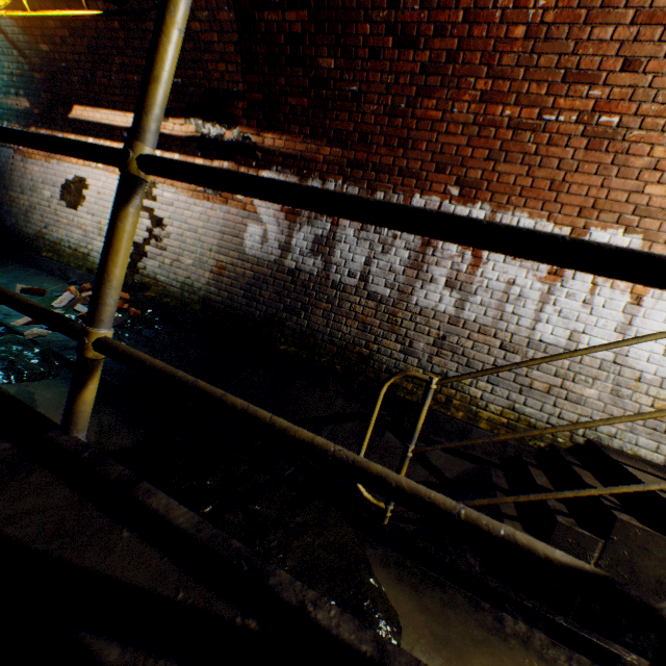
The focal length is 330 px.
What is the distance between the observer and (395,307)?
3.76m

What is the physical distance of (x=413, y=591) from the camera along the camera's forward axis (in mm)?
2004

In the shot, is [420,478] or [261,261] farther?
[261,261]

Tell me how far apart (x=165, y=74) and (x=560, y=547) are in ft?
9.44

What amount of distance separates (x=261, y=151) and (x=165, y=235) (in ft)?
6.23

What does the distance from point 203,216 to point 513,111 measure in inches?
152

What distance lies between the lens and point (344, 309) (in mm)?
3971

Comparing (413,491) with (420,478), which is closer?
(413,491)

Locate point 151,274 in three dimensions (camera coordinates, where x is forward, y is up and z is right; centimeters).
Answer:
(502, 89, -274)

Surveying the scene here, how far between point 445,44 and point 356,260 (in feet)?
7.04

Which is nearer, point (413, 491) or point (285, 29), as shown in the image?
point (413, 491)

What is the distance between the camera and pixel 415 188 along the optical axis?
3629mm

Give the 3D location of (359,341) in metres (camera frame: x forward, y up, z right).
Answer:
(3.91, -0.10, 0.31)

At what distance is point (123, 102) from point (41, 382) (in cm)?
442

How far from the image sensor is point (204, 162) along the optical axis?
4.64 m

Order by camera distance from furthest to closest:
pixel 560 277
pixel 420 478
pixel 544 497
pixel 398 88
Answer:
1. pixel 398 88
2. pixel 560 277
3. pixel 420 478
4. pixel 544 497

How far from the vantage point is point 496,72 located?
3.03 m

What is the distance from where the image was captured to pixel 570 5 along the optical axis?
260cm

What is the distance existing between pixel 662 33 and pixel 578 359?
8.47 ft

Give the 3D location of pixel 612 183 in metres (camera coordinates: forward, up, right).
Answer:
(2.98, 1.34, 2.50)

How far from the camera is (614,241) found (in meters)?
3.04

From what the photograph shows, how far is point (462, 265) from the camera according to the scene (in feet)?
11.5

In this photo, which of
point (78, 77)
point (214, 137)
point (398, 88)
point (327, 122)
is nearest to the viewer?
point (398, 88)
